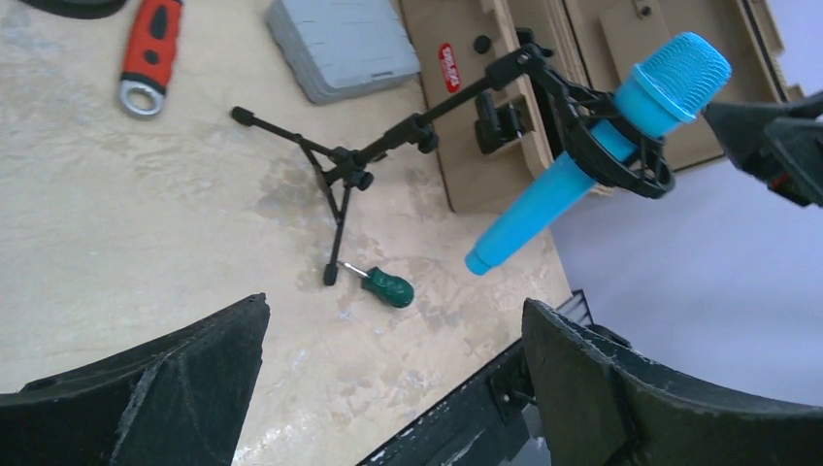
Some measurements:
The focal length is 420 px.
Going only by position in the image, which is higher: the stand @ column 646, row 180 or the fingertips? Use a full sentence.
In the image, the stand @ column 646, row 180 appears higher than the fingertips.
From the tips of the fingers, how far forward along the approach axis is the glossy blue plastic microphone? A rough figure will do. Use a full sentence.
The glossy blue plastic microphone lies ahead of the gripper tips, along the gripper axis, by 6 inches.
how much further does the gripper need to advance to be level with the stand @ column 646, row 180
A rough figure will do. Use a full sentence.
The remaining forward travel before the fingers are even with the stand @ column 646, row 180 is 5 inches.
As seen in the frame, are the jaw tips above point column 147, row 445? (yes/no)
Yes.
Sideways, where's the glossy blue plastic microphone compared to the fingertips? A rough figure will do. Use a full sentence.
The lateral shift required before the jaws line up with the glossy blue plastic microphone is 6 inches to the right.
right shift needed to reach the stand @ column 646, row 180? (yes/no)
yes
